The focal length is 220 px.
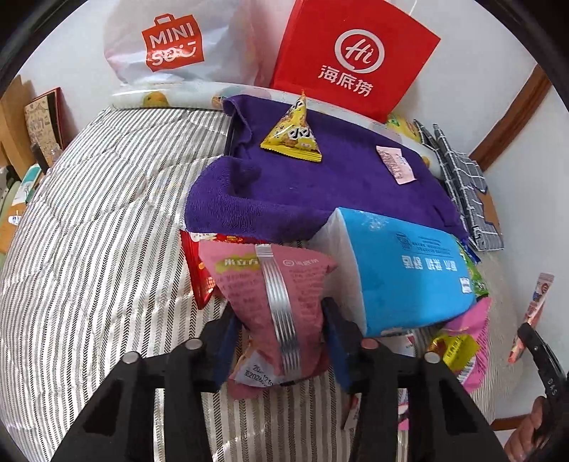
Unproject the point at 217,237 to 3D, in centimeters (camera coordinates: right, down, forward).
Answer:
(-4.6, -0.7, 15.9)

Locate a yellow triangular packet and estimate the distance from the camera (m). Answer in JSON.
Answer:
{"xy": [293, 135], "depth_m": 0.221}

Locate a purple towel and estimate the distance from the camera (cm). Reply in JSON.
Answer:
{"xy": [320, 192], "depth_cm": 22.2}

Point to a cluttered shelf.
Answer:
(21, 142)

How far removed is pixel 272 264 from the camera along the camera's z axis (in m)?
0.102

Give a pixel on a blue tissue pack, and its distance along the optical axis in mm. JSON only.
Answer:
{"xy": [402, 270], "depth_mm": 123}

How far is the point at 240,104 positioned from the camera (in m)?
0.225

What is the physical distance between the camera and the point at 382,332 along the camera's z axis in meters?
0.103

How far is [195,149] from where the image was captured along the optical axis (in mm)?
215

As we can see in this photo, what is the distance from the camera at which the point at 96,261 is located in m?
0.126

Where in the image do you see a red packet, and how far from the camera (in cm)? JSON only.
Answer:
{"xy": [196, 270], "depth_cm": 14.1}

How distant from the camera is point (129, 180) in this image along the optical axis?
0.564 ft

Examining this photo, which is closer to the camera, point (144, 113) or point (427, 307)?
point (427, 307)

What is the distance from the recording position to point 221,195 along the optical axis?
0.142m

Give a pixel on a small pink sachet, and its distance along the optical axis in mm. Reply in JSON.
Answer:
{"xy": [395, 165], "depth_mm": 294}

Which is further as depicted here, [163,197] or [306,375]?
[163,197]

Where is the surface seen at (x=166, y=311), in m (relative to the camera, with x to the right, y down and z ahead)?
(-0.076, 0.044, 0.129)

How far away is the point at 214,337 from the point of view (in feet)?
0.251

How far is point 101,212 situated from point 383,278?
0.753ft

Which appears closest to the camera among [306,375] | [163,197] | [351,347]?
[351,347]

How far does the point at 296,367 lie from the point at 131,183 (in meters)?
0.208

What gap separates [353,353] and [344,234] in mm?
81

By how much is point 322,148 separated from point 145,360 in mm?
292
